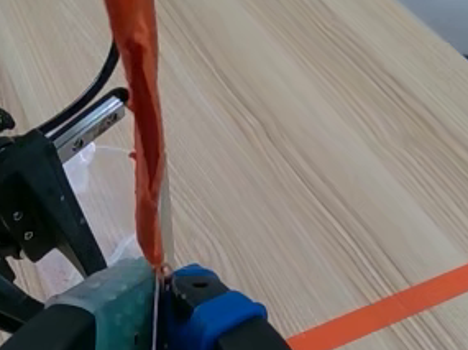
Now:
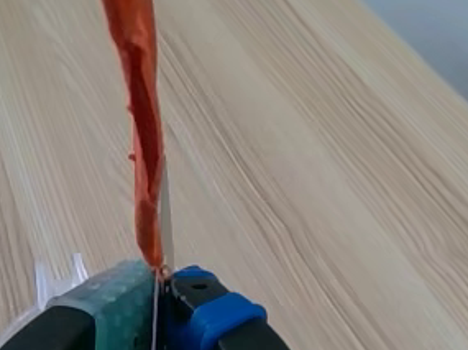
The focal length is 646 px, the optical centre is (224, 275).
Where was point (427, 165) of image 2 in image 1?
[384, 71]
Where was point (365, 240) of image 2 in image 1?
[329, 131]
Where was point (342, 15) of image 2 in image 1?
out of view
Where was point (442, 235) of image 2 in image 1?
[396, 125]
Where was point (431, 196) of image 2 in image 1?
[387, 95]
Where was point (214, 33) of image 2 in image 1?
out of view
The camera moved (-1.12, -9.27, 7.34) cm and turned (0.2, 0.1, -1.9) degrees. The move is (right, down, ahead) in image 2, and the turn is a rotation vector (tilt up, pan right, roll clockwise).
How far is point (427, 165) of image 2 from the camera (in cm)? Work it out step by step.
Same point in image 1: (384, 71)
Lens distortion: small
Without the rotation = (384, 71) rotated by (-0.2, -0.1, 1.9) degrees = (389, 79)
Disparity in y = 79 - 165 = -86 px
Pixels from centre = 79 - 275 = -196 px
Depth = (focal length · move down - pixels from centre · move ahead) / disparity = (646 · (-9.27) - (-196) · 7.34) / (-86) = (-5988.42 - (-1438.64)) / (-86) = -4549.78 / (-86) = 52.9 cm
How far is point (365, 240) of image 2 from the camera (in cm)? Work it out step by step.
Same point in image 1: (329, 131)
Lens distortion: small
Without the rotation = (329, 131) rotated by (-0.2, -0.1, 1.9) degrees = (332, 137)
Disparity in y = 137 - 240 = -103 px
Pixels from centre = 137 - 275 = -138 px
Depth = (focal length · move down - pixels from centre · move ahead) / disparity = (646 · (-9.27) - (-138) · 7.34) / (-103) = (-5988.42 - (-1012.92)) / (-103) = -4975.5 / (-103) = 48.3 cm
